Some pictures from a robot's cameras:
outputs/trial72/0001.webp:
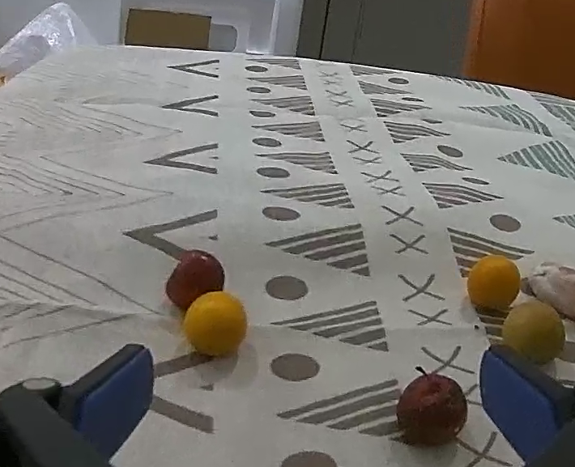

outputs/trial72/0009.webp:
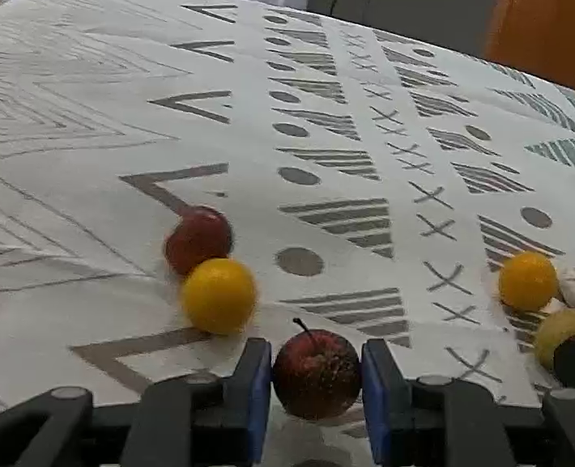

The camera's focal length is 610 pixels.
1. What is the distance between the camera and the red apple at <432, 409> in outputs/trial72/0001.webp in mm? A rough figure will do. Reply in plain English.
Roughly 193 millimetres.
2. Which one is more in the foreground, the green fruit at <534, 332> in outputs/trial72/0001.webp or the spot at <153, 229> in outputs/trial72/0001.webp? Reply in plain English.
The green fruit at <534, 332> in outputs/trial72/0001.webp is closest.
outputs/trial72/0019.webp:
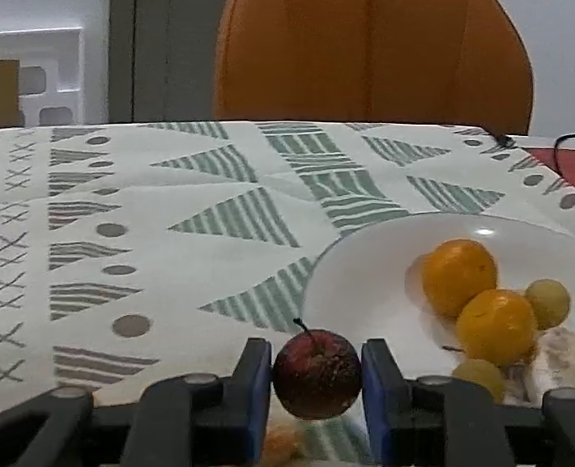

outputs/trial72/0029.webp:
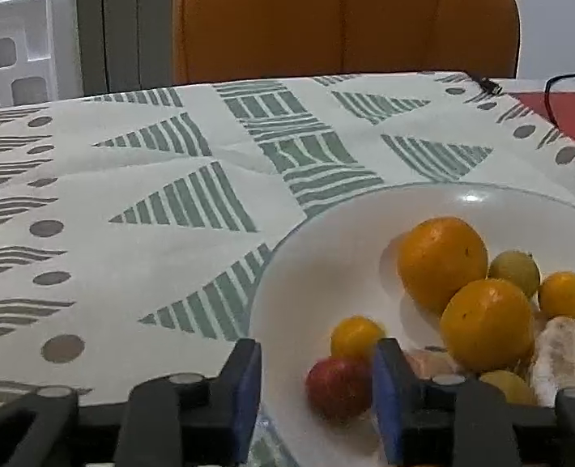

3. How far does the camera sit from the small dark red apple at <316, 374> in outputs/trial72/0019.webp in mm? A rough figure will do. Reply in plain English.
136 millimetres.
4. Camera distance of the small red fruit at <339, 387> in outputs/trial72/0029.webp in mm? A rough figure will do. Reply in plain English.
The depth is 205 millimetres.
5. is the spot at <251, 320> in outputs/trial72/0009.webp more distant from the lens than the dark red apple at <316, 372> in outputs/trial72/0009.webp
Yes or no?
yes
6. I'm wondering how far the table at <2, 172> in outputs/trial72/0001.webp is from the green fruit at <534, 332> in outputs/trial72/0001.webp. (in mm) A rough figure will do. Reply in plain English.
Approximately 283 millimetres.
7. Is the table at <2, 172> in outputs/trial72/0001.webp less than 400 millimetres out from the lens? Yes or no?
yes
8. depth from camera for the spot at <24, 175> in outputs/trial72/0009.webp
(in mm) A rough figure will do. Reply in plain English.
The depth is 224 millimetres.
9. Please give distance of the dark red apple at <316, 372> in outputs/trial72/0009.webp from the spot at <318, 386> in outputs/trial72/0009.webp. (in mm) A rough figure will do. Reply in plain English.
I'd say 3 millimetres.
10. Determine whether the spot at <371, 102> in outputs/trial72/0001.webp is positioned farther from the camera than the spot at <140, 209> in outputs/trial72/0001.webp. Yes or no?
yes
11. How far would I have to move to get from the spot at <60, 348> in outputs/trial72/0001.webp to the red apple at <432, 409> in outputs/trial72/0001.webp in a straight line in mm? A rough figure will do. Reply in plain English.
Best guess: 136 millimetres.
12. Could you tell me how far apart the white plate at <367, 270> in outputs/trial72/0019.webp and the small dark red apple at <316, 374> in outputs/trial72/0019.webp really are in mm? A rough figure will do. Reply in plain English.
About 170 millimetres, straight-line.
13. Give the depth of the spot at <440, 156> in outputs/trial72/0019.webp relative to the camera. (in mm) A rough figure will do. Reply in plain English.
Maybe 502 millimetres.
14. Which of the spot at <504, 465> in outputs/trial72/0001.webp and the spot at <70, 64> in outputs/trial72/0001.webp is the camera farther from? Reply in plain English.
It would be the spot at <70, 64> in outputs/trial72/0001.webp.
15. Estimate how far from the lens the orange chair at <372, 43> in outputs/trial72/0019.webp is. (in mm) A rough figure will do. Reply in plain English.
About 796 millimetres.
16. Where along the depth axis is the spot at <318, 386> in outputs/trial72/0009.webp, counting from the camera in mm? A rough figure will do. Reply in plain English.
Depth: 136 millimetres.
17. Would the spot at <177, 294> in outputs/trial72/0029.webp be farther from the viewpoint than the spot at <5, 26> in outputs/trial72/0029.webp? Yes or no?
no
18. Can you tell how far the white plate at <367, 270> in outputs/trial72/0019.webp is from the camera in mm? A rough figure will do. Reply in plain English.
Its depth is about 302 millimetres.
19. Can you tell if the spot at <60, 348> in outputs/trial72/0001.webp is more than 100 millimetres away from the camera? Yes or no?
yes
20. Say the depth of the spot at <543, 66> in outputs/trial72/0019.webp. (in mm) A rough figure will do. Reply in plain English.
Maybe 1191 millimetres.
